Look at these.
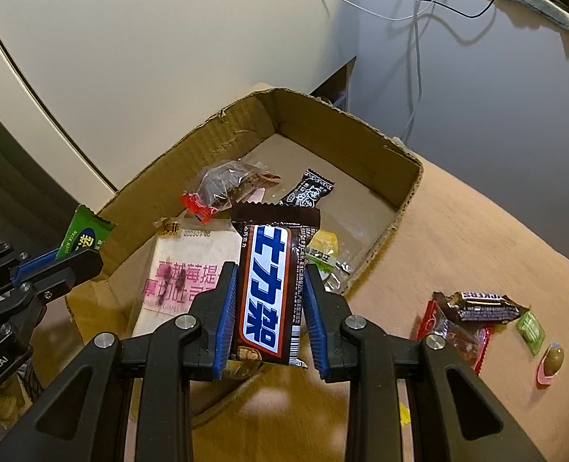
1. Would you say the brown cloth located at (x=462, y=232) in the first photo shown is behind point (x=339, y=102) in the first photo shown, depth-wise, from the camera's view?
No.
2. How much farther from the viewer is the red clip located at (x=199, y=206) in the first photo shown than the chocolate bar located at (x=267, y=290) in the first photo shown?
Approximately 9.1 cm.
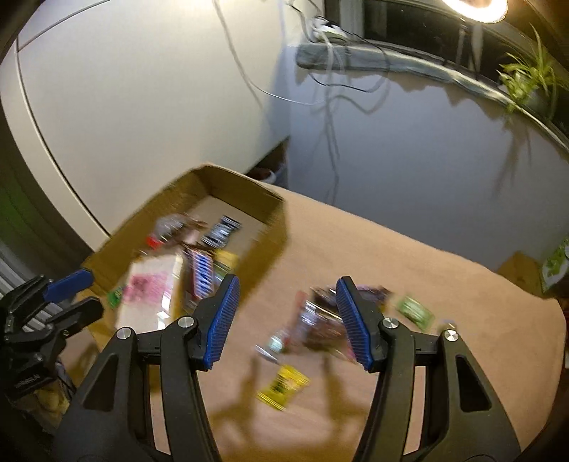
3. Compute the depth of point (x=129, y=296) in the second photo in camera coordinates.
Approximately 19.3 cm.
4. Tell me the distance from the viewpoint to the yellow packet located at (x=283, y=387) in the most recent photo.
Approximately 16.0 cm.
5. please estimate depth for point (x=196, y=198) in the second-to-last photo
Approximately 20.5 cm.
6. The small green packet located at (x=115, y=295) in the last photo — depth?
Approximately 22.4 cm.
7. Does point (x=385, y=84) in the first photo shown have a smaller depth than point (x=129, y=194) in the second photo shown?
No.
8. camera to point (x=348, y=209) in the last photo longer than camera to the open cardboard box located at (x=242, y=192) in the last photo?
Yes.
